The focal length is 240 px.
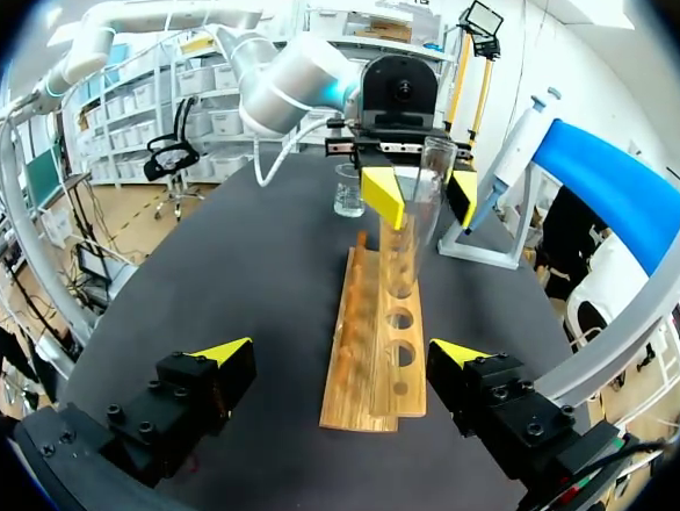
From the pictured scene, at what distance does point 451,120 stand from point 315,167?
1.38 meters

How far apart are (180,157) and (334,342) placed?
193.4cm

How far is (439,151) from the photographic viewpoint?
0.12 metres

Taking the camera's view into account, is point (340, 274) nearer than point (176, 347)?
No

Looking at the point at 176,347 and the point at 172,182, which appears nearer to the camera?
the point at 176,347

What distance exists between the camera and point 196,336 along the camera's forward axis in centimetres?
23.2

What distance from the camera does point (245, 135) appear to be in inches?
68.16

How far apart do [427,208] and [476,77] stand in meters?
2.41

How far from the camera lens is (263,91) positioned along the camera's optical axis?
26.5cm

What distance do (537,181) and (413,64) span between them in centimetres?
26.3

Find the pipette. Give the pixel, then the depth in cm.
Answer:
(522, 142), 19.8 cm

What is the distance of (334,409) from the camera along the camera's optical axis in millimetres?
181

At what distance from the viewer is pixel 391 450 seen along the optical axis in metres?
0.16

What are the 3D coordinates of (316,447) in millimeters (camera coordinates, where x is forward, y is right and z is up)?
(161, -21, -164)

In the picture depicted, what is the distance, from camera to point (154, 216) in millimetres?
1658

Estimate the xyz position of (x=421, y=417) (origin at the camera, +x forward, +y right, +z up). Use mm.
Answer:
(186, 77, -154)

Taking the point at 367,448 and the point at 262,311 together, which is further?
the point at 262,311

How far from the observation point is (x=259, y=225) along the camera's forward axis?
1.319 ft
